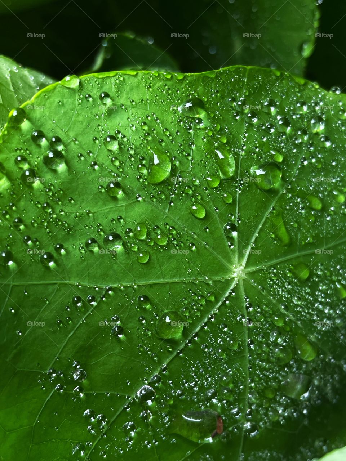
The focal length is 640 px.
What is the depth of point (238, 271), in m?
0.126
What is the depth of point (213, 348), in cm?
12.4
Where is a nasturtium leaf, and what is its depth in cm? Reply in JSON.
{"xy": [131, 54], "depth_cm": 14.8}
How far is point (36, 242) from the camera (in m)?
0.121
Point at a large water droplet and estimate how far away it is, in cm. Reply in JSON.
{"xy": [158, 167], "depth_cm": 12.3}
